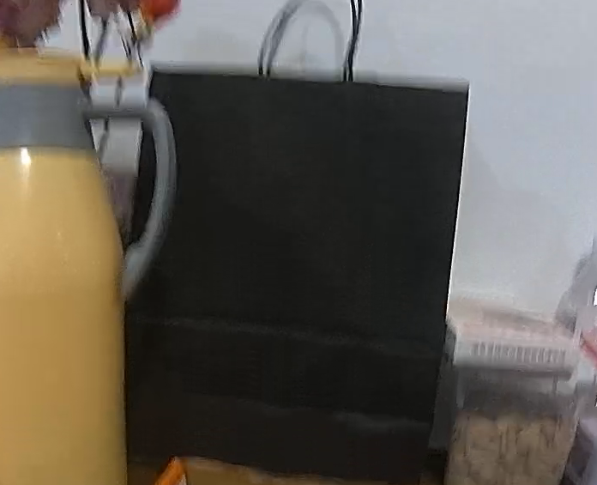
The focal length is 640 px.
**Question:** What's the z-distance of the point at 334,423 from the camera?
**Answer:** Approximately 49.2 cm.

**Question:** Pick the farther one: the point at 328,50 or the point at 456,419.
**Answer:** The point at 328,50.

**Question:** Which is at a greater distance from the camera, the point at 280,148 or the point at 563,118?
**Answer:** The point at 563,118.

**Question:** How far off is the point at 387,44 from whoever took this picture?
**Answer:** Approximately 58.4 cm.

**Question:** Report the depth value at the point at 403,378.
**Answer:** Approximately 48.4 cm.

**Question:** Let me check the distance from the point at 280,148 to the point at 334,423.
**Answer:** Approximately 22.0 cm.

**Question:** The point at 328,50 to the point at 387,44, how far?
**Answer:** Approximately 5.5 cm.

